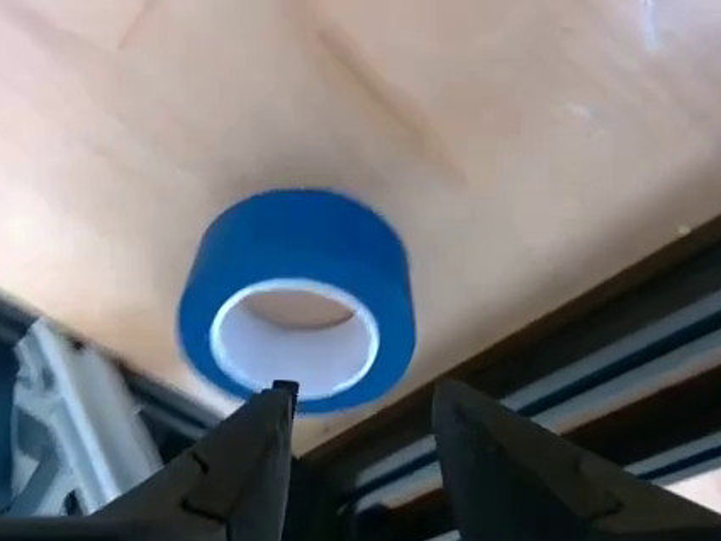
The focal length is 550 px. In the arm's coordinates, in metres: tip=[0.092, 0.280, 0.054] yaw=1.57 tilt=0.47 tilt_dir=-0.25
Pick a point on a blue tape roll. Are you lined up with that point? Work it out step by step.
Blue tape roll: at (299, 239)
Going straight down, the gripper lands at: (369, 277)
Gap right in the picture ≈ -0.017 m
Gap up in the picture ≈ 0.006 m
Picture right, in the arm's axes = (cos(yaw), sin(yaw)) = (cos(1.57), sin(1.57)) = (0.001, 1.000)
Picture up, in the arm's axes = (-sin(yaw), cos(yaw)) = (-1.000, 0.001)
Move = gap right · picture right + gap up · picture up = -0.017 · (0.001, 1.000) + 0.006 · (-1.000, 0.001) = (-0.006, -0.017) m
New position = tip + move = (0.092, 0.280) + (-0.006, -0.017) = (0.086, 0.263) m
Length of the move = √((-0.006)² + (-0.017)²) = 0.018 m
Lined up (within 0.02 m)? 0.018 < 0.02, so yes
